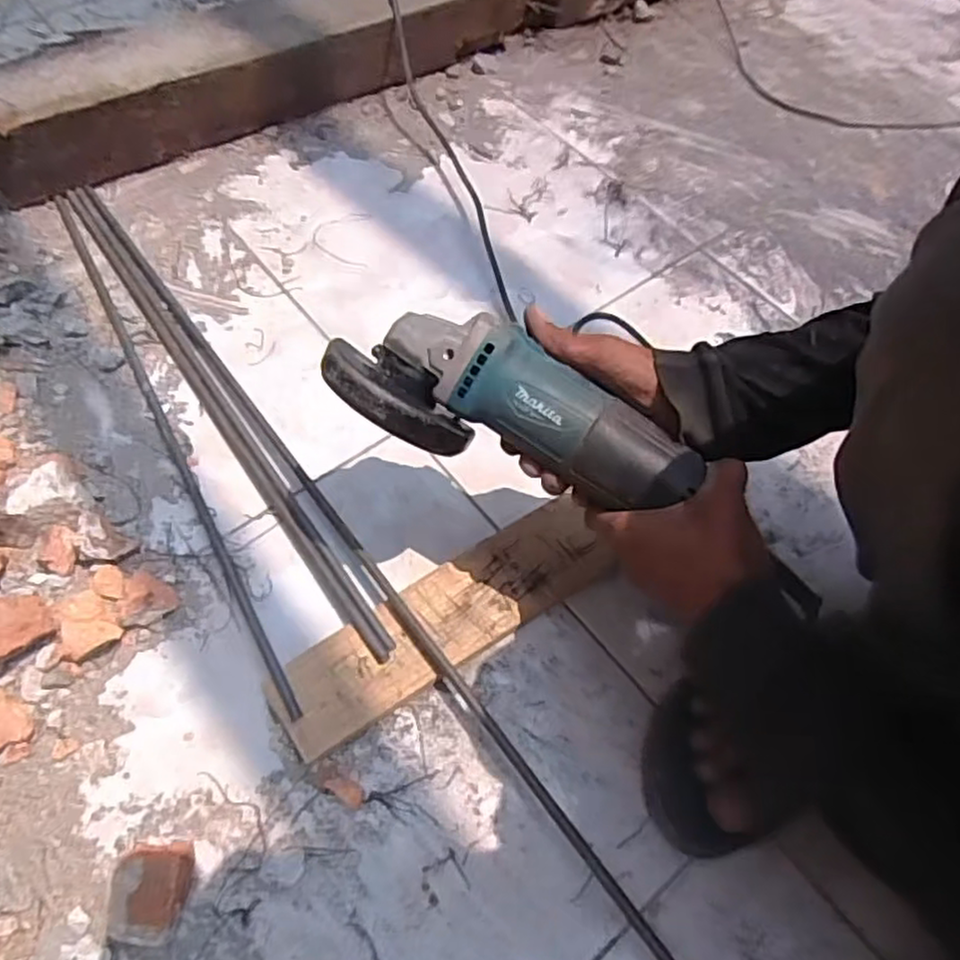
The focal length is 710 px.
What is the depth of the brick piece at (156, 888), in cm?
43.8
